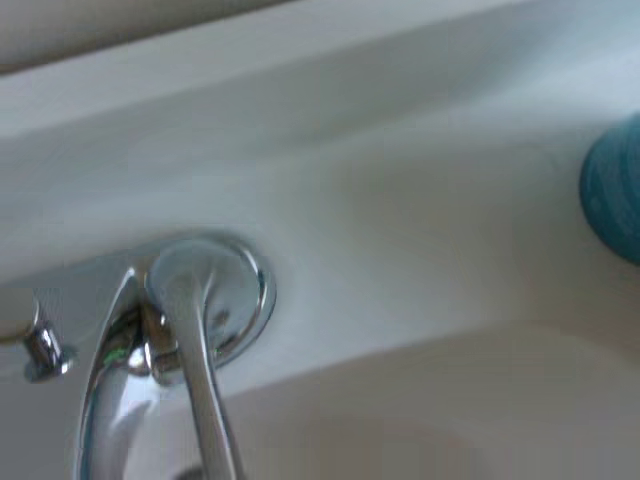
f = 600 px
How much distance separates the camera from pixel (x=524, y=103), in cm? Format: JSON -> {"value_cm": 21.8}
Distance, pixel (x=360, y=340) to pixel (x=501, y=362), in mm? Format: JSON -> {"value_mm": 48}
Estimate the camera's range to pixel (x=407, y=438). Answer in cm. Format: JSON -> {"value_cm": 19.3}
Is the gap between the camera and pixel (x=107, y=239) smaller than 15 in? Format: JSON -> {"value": true}
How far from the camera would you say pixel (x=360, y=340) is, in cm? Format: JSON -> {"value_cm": 19.8}
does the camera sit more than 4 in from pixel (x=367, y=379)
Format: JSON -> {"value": true}
